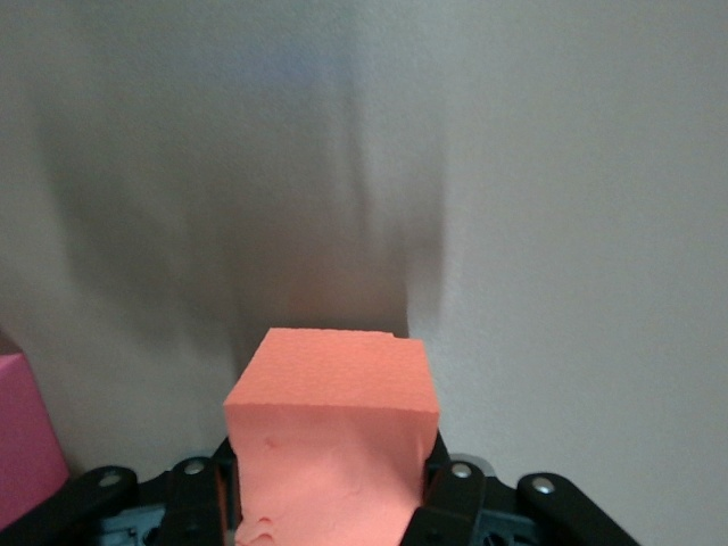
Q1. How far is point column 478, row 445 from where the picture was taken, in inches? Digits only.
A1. 8.0

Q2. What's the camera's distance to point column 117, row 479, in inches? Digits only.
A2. 4.2

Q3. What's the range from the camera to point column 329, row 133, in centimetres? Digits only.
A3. 16.1

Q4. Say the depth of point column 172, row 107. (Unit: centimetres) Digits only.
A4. 15.4

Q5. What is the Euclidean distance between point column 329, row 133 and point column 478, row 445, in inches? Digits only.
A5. 6.0

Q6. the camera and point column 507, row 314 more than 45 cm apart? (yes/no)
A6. No.

